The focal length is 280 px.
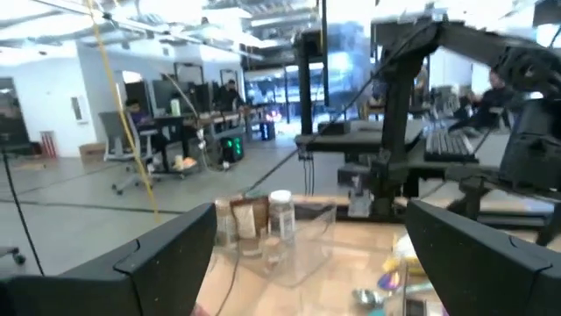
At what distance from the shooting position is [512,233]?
23.29 inches

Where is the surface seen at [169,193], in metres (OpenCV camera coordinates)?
(-1.476, 0.424, 3.696)

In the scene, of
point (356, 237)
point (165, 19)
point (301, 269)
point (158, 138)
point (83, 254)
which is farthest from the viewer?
point (165, 19)

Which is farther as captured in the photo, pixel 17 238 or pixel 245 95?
pixel 245 95

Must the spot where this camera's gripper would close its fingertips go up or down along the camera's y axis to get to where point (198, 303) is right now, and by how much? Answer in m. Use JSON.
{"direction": "down", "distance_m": 0.211}

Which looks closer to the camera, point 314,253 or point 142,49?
point 314,253

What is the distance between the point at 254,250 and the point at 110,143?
392.6 centimetres

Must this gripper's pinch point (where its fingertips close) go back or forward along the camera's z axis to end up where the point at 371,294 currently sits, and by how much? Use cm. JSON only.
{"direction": "forward", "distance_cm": 32.4}

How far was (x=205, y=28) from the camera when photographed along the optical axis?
5222 millimetres

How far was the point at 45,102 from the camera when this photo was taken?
5.34 metres

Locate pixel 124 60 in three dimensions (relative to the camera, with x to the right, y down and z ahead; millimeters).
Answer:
(-2872, -1833, 5126)

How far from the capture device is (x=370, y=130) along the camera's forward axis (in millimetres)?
1189

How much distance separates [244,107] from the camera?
5356mm

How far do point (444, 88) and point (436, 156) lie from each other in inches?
144.13

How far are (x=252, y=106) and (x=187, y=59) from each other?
1.51 m

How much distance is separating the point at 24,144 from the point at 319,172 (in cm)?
574.6

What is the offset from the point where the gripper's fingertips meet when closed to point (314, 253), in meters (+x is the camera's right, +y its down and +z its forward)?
(0.054, 0.168, 0.468)

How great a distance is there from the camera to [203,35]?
17.217 feet

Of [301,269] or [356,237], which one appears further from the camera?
[356,237]

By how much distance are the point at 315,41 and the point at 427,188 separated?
0.69 meters

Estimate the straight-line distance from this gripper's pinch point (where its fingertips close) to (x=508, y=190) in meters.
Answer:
0.40

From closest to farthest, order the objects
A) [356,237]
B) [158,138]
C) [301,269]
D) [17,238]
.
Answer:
[301,269], [356,237], [17,238], [158,138]

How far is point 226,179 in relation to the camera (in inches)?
160.32

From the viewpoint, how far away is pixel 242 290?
486 mm

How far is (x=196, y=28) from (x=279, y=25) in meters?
1.52

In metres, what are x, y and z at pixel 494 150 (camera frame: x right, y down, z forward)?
(0.748, -0.037, 0.991)

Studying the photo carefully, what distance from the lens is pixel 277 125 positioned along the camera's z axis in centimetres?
542.9
